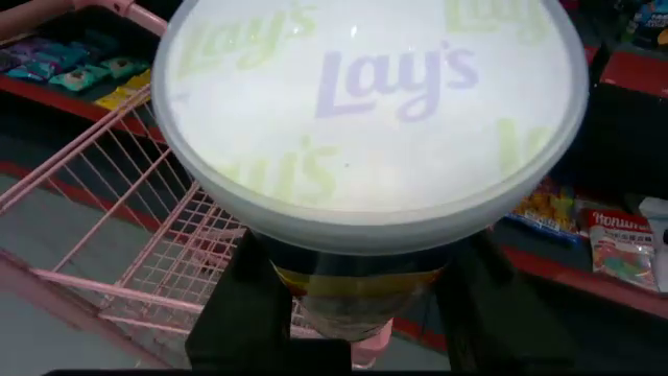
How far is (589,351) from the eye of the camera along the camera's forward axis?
1.007m

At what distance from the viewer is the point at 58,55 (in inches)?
39.66

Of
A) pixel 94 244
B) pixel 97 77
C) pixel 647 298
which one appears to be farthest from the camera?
pixel 94 244

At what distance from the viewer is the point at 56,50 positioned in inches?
40.52

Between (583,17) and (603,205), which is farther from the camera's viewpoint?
(603,205)

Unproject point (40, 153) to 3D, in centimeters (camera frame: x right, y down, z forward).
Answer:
(-114.1, -17.2, 130.3)

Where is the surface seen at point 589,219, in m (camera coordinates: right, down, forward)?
(0.572, 0.051, 0.768)

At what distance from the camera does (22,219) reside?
48.16 inches

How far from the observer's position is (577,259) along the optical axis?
728 millimetres

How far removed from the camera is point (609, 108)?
759 millimetres

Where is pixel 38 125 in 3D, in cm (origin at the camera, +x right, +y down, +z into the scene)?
(-121.9, -29.4, 138.3)

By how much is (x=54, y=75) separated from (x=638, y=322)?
1.904 m

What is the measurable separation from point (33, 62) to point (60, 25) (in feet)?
0.689

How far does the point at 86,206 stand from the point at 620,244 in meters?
1.633

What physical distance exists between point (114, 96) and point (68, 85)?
0.143m

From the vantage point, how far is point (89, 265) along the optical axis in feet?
3.696

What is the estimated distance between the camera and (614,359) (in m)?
1.013

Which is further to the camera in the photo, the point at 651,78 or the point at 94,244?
the point at 94,244

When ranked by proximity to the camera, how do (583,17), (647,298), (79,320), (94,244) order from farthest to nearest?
(94,244) > (647,298) > (583,17) > (79,320)

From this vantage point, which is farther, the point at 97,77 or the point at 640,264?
the point at 97,77

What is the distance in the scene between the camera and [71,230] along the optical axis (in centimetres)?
120.5

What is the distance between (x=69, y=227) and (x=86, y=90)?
0.553 meters

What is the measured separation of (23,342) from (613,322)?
1774mm
